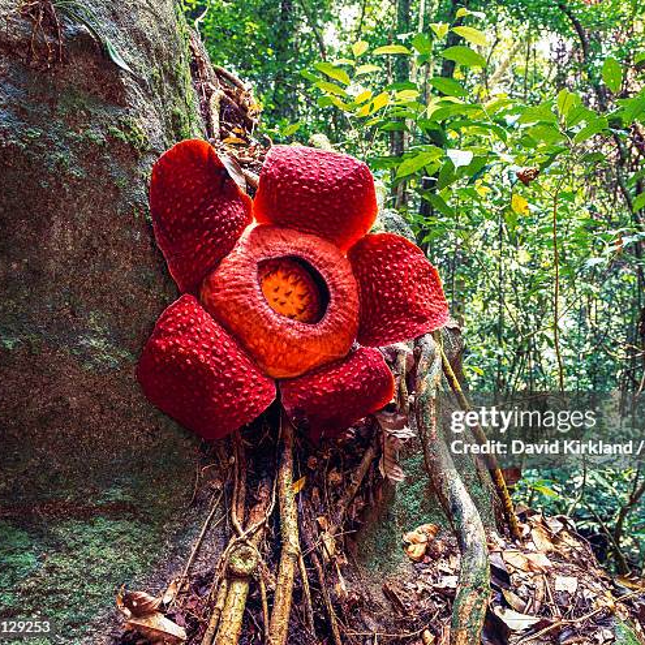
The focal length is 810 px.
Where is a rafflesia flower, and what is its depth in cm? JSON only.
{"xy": [278, 292], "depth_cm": 159.8}
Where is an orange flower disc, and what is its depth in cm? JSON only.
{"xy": [282, 312], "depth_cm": 158.5}
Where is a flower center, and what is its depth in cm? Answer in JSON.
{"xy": [293, 288], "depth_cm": 161.4}
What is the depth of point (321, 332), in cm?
157.8
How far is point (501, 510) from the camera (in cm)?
228.2
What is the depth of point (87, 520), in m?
1.446
